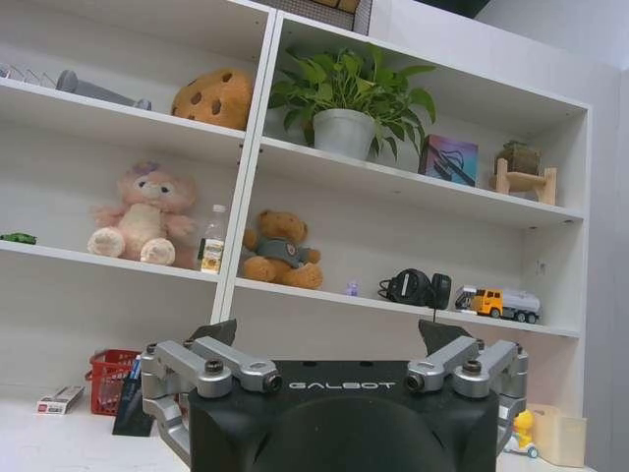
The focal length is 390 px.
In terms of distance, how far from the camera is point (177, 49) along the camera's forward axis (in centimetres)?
115.5

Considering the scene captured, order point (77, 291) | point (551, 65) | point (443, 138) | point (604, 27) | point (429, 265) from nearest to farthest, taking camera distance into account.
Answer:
point (77, 291)
point (443, 138)
point (429, 265)
point (551, 65)
point (604, 27)

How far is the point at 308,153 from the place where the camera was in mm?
953

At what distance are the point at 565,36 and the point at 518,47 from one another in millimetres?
674

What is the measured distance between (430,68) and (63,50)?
1.032 metres

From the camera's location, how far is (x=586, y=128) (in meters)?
1.173

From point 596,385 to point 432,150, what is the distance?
106.1cm

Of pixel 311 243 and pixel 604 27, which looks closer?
pixel 311 243

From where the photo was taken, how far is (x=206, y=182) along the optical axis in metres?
1.125

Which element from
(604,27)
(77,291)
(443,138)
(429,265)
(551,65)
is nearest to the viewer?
(77,291)

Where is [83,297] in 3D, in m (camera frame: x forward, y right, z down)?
(1.017, -0.601, 0.158)

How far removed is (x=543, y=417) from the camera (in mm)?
1016

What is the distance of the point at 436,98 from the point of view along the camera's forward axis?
1224 millimetres

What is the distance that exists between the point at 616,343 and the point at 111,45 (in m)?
1.960

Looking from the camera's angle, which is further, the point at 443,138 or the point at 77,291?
the point at 443,138

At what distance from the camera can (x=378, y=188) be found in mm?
1121

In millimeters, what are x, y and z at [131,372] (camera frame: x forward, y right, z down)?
(825, -383, 290)

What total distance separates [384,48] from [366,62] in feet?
0.196

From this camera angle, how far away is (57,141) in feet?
3.443

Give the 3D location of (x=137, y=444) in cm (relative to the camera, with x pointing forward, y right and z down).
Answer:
(72.9, -32.9, 39.6)

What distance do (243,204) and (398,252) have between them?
0.567 meters

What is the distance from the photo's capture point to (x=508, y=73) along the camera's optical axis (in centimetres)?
144.2
